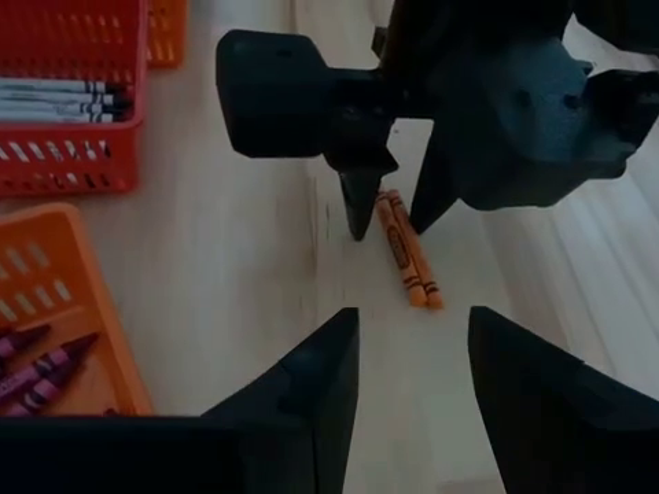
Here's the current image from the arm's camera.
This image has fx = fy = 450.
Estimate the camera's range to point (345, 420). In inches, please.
Estimated at 3.3 in.
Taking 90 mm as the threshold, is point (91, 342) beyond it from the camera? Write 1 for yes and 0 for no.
1
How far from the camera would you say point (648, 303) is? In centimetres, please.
Depth: 26.1 cm.
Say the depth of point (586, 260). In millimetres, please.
About 275 mm.
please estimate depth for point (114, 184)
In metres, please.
0.251 m or so.
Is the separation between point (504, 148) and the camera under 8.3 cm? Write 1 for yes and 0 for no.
0
